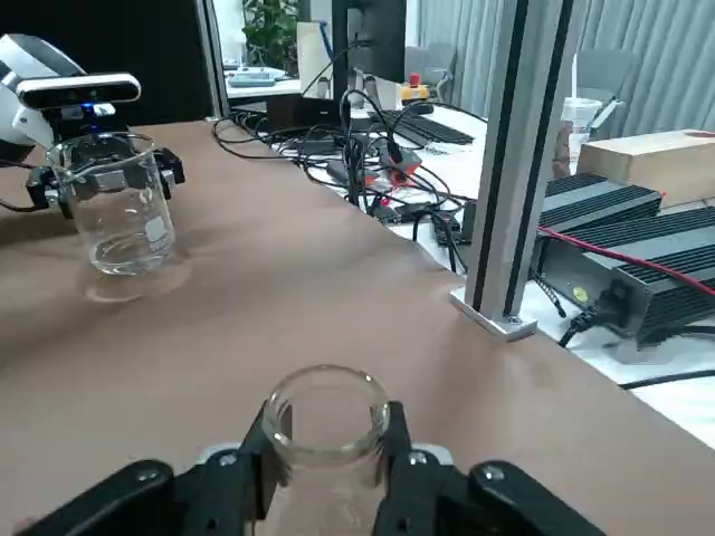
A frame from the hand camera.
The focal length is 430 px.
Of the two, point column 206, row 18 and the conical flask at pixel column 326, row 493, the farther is point column 206, row 18.
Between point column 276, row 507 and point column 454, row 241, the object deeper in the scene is point column 454, row 241.
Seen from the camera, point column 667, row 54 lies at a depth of 309 cm.
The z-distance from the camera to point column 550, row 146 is 33 cm.
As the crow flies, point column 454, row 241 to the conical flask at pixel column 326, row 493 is 41 cm.
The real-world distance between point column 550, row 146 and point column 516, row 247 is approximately 8 cm.
